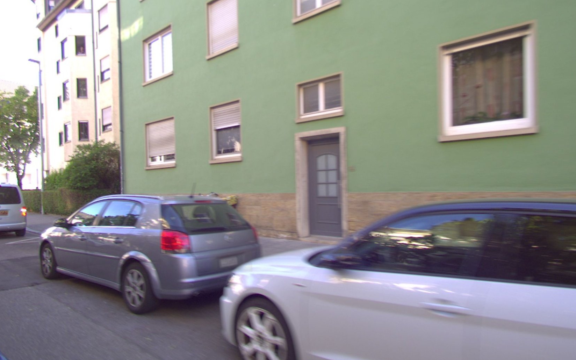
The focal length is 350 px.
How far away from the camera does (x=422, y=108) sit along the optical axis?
251 inches

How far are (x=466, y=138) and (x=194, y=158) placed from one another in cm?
747

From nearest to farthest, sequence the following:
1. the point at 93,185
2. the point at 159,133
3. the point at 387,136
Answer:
the point at 387,136 < the point at 159,133 < the point at 93,185

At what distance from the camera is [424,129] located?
6336 millimetres

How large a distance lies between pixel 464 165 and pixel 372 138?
67.7 inches

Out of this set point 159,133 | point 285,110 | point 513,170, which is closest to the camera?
point 513,170

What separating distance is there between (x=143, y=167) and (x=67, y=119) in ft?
46.6

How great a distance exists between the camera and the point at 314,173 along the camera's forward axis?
814cm

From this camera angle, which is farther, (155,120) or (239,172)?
(155,120)

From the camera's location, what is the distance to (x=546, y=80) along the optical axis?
527cm

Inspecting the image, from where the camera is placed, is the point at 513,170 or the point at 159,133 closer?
the point at 513,170

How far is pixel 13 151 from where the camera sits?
98.7 ft

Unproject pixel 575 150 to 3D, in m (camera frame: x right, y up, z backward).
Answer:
(4.03, 0.40, -5.09)

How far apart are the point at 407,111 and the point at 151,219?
483 centimetres

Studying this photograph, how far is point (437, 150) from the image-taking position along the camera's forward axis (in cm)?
621

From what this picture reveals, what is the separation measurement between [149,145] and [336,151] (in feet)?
25.2

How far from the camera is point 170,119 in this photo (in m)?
11.5

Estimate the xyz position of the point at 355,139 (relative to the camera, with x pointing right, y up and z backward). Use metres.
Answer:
(1.38, 0.80, -7.19)

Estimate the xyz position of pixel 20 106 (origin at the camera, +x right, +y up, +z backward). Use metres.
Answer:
(-23.12, 6.17, -29.25)

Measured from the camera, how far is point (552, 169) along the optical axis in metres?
5.24

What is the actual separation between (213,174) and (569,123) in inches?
311

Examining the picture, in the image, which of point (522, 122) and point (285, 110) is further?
point (285, 110)

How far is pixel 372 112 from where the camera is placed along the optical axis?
6.95 m
